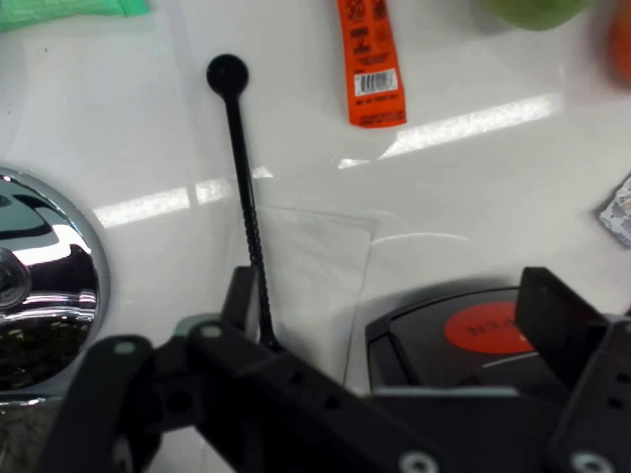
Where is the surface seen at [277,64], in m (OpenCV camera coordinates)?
(-0.021, -0.092, 0.257)

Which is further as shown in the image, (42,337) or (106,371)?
(42,337)

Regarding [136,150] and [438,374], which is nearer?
[438,374]

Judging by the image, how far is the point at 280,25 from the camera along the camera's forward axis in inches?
9.96

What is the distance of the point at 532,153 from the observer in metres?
0.279

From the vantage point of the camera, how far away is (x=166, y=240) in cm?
27.6

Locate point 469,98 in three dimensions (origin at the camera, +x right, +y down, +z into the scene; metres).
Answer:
(0.084, -0.076, 0.269)

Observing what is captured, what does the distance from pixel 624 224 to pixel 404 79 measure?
15.6cm

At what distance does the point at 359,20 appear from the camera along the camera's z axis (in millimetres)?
242

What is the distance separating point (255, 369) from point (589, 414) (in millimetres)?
58

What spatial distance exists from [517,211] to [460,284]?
0.054 metres

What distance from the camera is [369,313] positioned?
29.6 centimetres

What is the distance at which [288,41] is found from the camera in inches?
10.04

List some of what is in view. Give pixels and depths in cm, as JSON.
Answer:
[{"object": "chrome lid", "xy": [48, 230], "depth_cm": 25.6}]

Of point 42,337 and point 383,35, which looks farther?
point 42,337

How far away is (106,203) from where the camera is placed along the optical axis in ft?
0.882

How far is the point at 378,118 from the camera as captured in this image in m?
0.260

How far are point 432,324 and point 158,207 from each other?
16.2 centimetres
